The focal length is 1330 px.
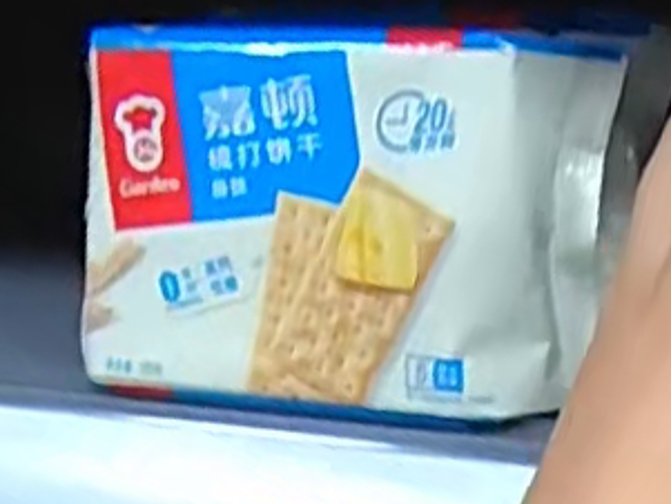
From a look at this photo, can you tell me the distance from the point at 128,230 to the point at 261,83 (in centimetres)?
6.0

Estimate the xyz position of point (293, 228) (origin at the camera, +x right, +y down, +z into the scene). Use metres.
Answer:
(-0.012, -0.006, 0.363)

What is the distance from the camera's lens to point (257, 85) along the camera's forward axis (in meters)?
0.361

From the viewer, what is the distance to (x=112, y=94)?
0.378m

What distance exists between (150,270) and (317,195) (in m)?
0.058

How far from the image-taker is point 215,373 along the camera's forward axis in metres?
0.379

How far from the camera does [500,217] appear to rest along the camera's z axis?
0.343 meters

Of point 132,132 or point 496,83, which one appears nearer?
point 496,83

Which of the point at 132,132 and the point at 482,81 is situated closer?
the point at 482,81

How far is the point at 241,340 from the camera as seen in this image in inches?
14.79

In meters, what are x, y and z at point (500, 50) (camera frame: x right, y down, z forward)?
(0.043, -0.052, 0.340)

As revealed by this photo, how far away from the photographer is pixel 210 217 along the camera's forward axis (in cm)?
37.3

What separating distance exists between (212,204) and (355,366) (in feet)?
0.199

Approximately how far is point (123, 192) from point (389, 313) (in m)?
0.085

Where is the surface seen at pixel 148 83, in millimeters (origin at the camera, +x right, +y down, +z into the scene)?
(-53, -48, 376)

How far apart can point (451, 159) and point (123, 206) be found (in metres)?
0.100

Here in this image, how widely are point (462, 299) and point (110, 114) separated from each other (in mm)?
115

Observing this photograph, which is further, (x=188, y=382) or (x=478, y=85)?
(x=188, y=382)

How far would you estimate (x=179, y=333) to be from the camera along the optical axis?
384mm

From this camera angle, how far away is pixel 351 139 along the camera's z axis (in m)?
0.355

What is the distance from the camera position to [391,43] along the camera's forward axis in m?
0.346
